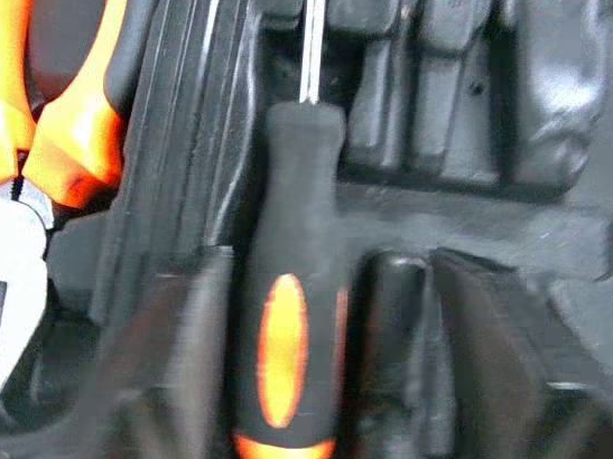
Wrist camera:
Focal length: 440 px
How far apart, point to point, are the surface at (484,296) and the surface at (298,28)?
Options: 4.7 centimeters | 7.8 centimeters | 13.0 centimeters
7.8 centimeters
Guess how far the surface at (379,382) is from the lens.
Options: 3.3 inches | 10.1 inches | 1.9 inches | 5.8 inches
3.3 inches
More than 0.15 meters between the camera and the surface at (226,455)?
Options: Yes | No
No
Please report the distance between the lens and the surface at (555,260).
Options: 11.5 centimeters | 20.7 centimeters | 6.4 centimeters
11.5 centimeters
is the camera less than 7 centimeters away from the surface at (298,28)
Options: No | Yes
No
